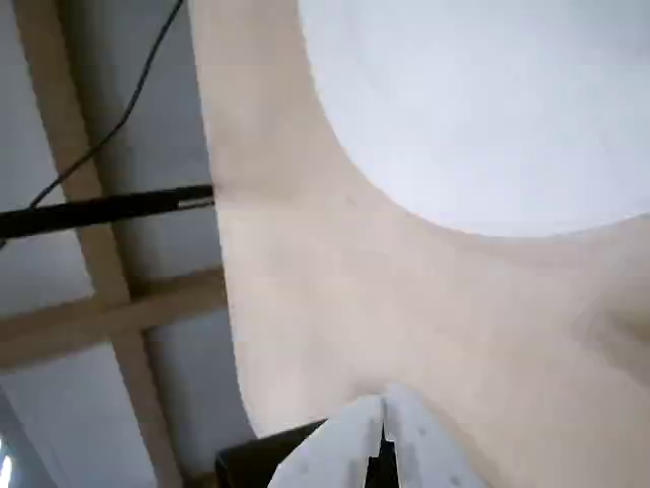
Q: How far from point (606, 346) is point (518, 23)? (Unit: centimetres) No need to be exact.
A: They're about 8 cm apart.
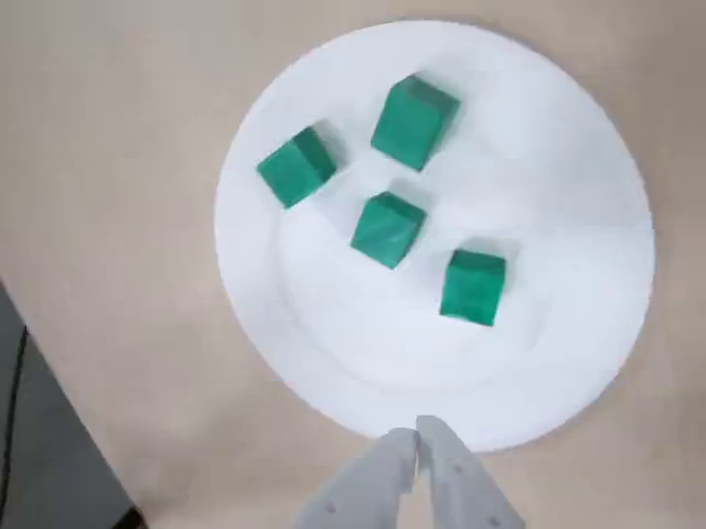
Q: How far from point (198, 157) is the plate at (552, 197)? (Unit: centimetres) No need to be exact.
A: They're about 14 cm apart.
